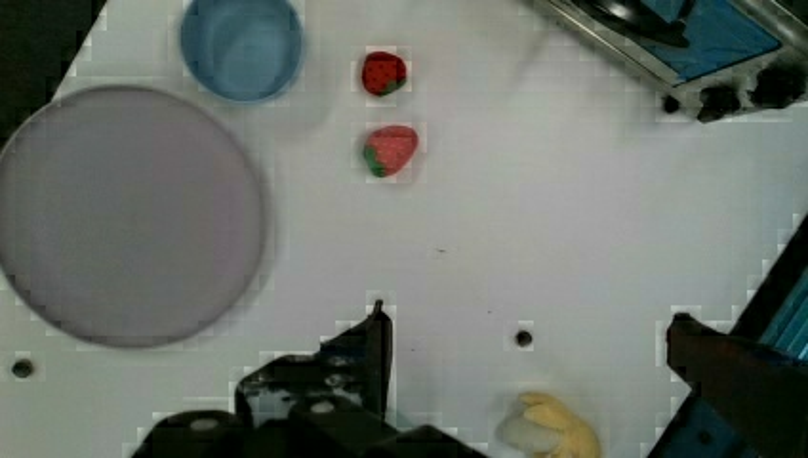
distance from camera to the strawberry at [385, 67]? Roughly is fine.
~58 cm
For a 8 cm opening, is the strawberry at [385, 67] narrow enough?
yes
